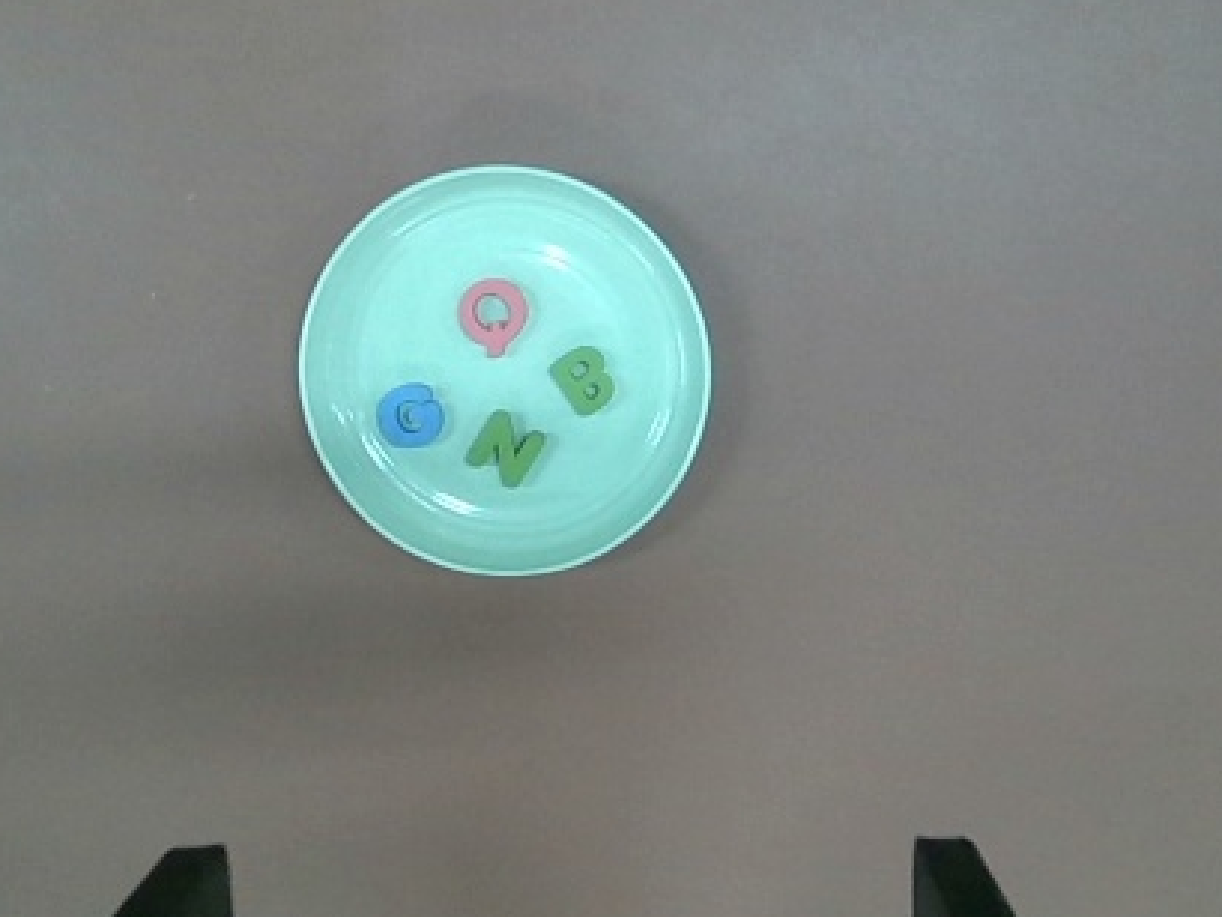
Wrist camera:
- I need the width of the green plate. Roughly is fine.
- 20 centimetres or so.
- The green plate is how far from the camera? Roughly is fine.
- That's 57 centimetres.
